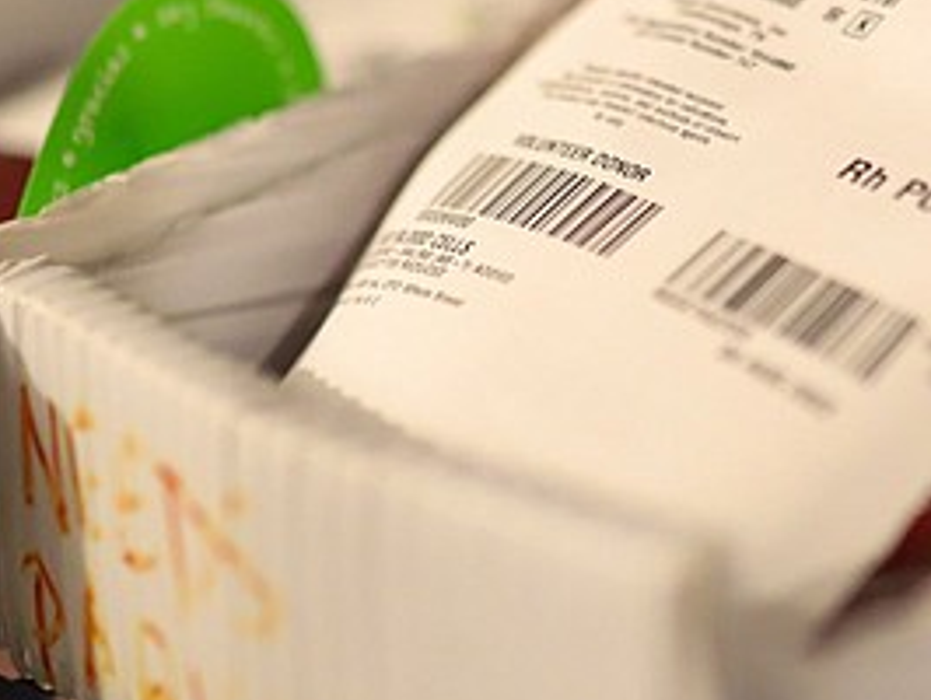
true distance the barcode at column 792, row 302 to the point at column 600, row 414:
2.6 cm.
closer to camera (the plastic blood bag at column 915, row 124 vs the blurred green object at column 173, row 75):
The plastic blood bag.
estimated 3D distance, the plastic blood bag at column 915, row 124 to the blurred green object at column 173, row 75:
13.0 cm.
